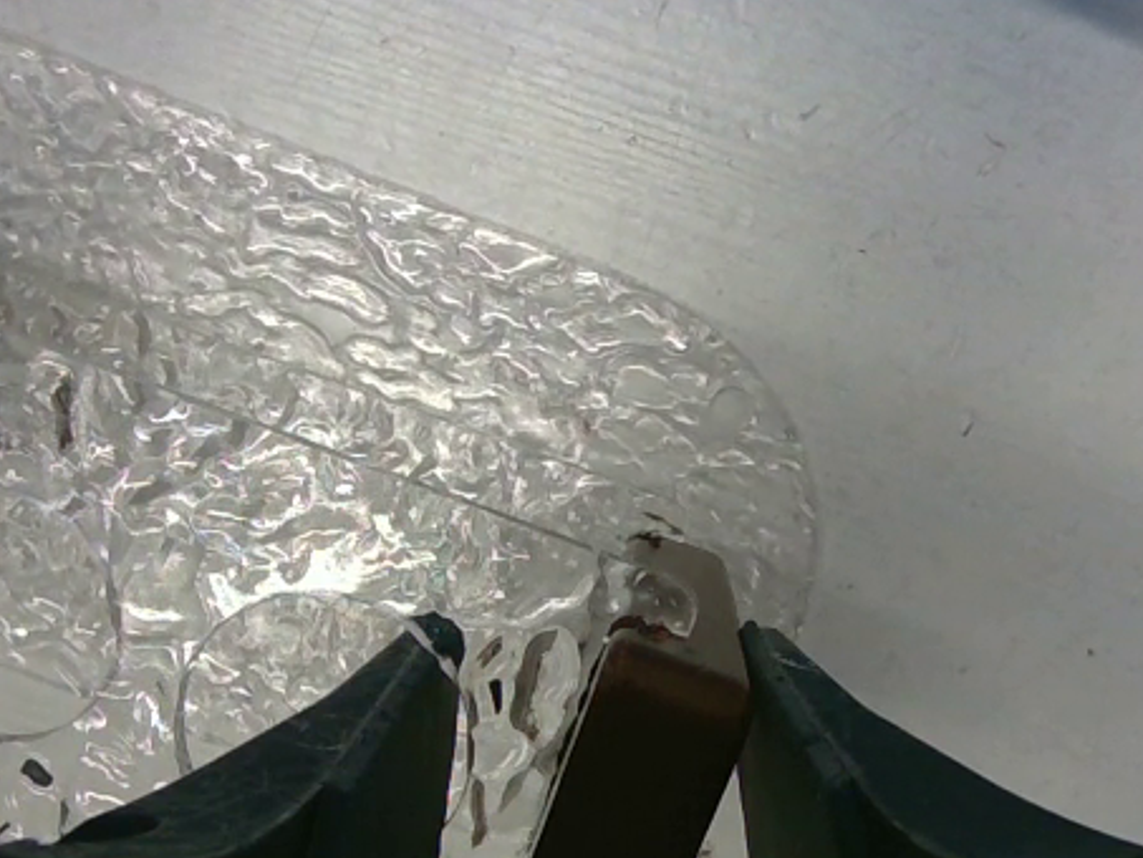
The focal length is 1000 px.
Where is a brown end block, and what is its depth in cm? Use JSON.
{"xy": [619, 856], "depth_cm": 12.2}
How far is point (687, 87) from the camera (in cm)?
19.6
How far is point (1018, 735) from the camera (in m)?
0.223
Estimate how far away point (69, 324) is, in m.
0.209
